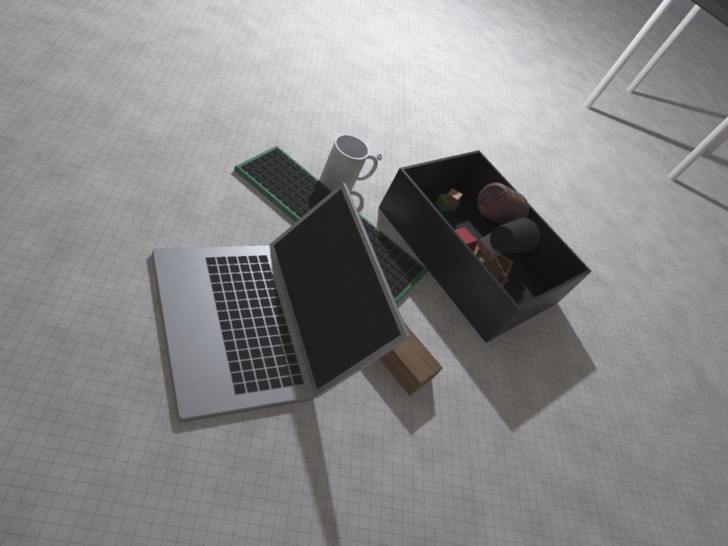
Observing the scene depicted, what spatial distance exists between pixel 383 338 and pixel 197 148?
1.992ft

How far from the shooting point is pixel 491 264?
1252mm

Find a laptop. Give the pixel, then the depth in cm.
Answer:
(275, 314), 95.4 cm

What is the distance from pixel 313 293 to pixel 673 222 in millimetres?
1276

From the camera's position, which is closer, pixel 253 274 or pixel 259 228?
pixel 253 274

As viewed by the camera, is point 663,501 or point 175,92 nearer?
point 663,501

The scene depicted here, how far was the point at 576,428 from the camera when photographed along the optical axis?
3.462 ft

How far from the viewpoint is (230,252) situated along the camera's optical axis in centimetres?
100.3

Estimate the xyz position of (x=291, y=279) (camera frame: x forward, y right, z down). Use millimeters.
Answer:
(985, -128, 11)

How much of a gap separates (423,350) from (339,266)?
0.21m

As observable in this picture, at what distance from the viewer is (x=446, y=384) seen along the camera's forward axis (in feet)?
3.31

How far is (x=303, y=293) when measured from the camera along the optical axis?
0.96 meters

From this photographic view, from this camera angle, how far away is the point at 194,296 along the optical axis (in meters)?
0.92

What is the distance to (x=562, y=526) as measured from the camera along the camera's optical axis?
91.6 cm

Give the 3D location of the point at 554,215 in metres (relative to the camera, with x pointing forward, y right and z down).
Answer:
(1.474, 0.504, -0.152)

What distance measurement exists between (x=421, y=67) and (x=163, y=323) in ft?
3.96

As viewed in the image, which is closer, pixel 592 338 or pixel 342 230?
pixel 342 230

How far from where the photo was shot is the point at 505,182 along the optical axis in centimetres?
127.1
